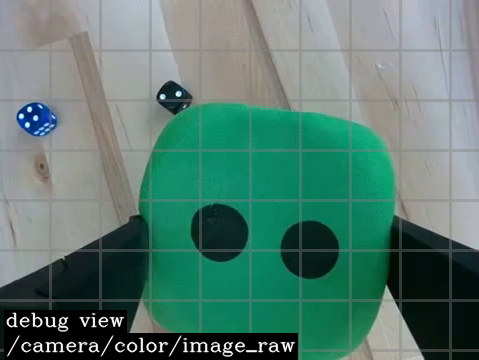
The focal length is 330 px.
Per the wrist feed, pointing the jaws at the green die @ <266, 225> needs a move up.
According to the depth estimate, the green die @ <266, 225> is 9 centimetres from the camera.
